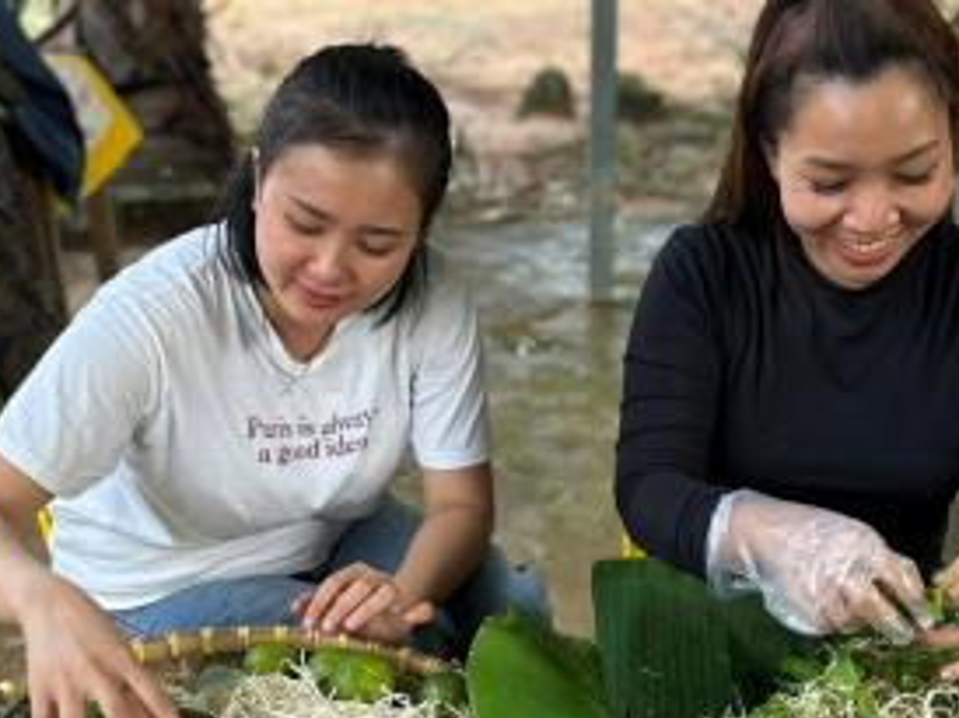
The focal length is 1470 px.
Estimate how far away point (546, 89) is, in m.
7.758
